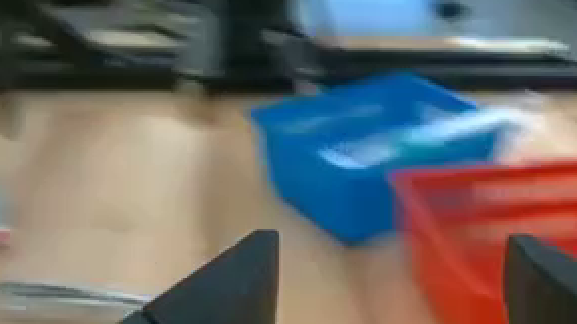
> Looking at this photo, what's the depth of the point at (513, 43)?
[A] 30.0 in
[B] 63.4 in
A
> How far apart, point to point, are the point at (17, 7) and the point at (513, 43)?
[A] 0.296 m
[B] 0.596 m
B
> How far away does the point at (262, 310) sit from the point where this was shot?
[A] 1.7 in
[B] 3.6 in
B
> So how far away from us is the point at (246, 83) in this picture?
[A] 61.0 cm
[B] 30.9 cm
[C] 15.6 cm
A
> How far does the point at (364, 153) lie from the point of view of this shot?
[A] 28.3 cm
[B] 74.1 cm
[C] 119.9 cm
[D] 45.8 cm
D
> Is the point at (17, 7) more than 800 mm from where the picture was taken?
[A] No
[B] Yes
A
